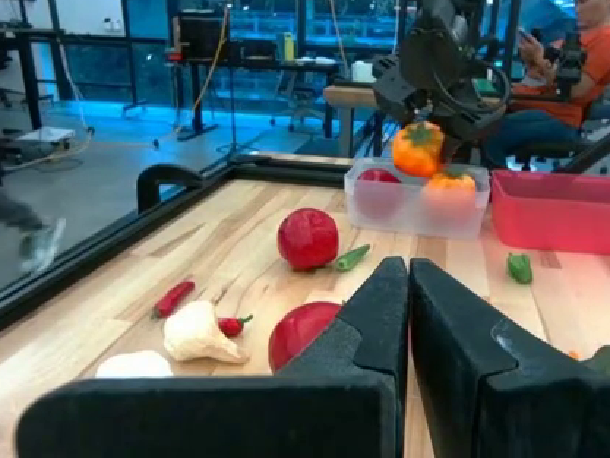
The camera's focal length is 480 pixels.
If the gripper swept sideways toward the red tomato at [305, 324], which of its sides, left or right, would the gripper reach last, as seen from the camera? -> Left.
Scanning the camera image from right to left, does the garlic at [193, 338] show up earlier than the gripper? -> No.
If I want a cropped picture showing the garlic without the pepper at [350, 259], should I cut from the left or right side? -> Right.
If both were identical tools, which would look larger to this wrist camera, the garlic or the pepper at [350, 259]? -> The garlic.
